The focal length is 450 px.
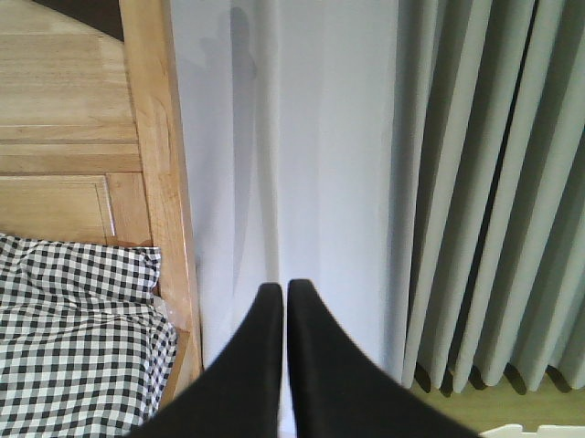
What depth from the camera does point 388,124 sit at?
33.95 inches

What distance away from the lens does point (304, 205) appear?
90.5 cm

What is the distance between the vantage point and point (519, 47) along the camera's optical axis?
885 mm

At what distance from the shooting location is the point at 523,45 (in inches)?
34.76

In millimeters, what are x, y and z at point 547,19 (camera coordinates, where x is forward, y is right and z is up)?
(854, 494, 337)

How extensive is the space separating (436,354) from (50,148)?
41.41 inches

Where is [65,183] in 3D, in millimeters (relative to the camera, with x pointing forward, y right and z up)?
(799, -379, 28)

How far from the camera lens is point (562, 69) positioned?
3.086ft

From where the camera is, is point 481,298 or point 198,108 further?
point 481,298

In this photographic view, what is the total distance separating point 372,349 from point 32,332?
0.674m

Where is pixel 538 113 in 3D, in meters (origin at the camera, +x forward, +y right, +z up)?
(1.010, 0.565, 0.191)

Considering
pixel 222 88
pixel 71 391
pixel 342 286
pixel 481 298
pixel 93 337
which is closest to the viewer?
pixel 71 391

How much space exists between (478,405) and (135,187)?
1.090m

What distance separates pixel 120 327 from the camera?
71.2cm

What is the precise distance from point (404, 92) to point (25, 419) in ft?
2.757

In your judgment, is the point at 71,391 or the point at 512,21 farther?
the point at 512,21

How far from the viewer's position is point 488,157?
98.1 centimetres

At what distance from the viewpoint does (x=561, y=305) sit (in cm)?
114.7

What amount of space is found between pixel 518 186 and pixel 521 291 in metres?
0.271

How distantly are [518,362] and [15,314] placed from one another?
1.261m

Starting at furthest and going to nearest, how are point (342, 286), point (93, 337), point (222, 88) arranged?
point (342, 286), point (222, 88), point (93, 337)

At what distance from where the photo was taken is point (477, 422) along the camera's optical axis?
1.208m

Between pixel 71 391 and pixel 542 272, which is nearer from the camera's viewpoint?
pixel 71 391
